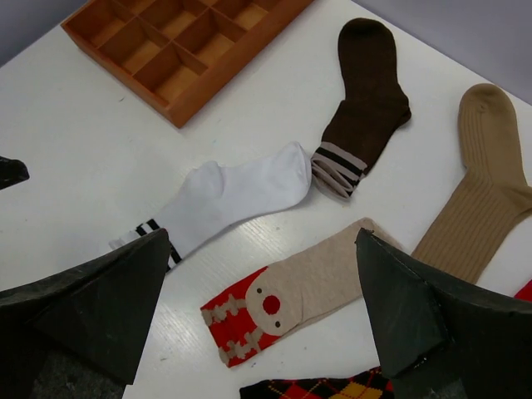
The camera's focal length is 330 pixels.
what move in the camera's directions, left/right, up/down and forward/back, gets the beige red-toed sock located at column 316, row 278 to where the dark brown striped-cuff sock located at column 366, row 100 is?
8.2 centimeters right, 23.9 centimeters up and 7.4 centimeters forward
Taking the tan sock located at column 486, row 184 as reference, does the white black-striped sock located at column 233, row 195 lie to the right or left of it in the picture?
Left
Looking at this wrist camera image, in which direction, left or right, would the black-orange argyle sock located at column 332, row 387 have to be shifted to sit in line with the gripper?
Left
